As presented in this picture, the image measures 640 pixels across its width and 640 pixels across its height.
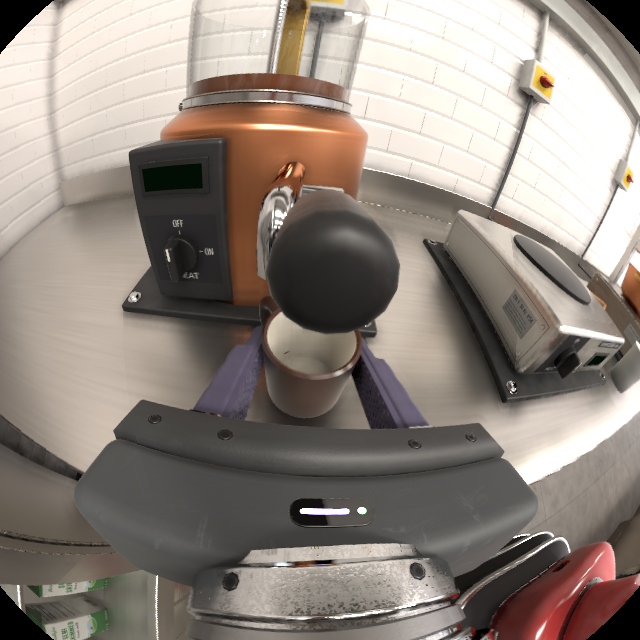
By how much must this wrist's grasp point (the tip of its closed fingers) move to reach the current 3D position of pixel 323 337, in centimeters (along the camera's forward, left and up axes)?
(0.2, -1.3, 0.6)

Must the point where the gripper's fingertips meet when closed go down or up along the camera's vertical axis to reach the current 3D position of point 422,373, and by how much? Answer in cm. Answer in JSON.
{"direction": "down", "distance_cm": 3.9}

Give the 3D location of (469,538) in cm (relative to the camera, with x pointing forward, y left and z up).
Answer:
(3.5, -3.5, -5.1)

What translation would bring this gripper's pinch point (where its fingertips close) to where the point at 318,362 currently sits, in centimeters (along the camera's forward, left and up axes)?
(2.2, -0.8, -1.9)

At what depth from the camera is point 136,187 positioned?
0.529 feet

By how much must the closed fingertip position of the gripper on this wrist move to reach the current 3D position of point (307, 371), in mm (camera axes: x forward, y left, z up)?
(14, 1, -26)

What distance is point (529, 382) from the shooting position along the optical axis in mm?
251

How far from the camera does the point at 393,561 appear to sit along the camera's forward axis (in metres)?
0.03

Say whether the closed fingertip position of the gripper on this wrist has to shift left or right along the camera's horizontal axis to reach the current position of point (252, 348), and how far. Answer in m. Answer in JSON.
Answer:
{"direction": "left", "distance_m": 0.033}

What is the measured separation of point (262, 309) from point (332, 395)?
3.69 inches

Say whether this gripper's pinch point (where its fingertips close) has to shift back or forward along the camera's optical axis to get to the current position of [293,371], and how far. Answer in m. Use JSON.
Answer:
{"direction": "back", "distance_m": 0.063}

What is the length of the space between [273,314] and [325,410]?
0.09 metres

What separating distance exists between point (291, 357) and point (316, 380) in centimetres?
8.6

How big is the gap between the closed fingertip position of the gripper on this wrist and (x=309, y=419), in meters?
0.07

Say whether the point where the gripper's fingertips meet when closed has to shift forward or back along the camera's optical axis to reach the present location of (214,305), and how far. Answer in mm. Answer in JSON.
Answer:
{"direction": "forward", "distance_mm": 63}

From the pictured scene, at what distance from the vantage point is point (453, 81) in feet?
1.17

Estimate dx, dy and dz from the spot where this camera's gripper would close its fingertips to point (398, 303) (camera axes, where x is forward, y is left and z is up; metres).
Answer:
(0.131, -0.119, 0.044)

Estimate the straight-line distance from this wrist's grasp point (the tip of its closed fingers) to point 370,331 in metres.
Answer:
0.10

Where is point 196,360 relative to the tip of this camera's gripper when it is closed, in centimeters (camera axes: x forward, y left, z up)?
(2.3, 11.5, -2.0)

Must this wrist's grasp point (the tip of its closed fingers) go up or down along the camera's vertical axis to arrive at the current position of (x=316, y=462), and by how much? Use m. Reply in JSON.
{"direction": "down", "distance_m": 0.018}
